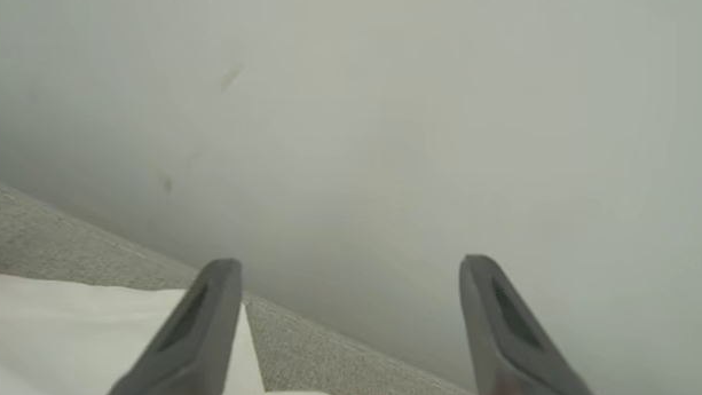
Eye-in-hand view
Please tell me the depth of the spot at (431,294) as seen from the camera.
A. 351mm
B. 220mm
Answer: A
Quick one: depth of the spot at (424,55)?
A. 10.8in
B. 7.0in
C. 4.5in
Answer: A
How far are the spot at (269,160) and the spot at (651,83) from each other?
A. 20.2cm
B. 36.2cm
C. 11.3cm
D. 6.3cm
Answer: A
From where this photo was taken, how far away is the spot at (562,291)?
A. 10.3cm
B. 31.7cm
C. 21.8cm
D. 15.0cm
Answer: B
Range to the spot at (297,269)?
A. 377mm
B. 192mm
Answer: A
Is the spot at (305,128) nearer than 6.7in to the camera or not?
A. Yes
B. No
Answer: B
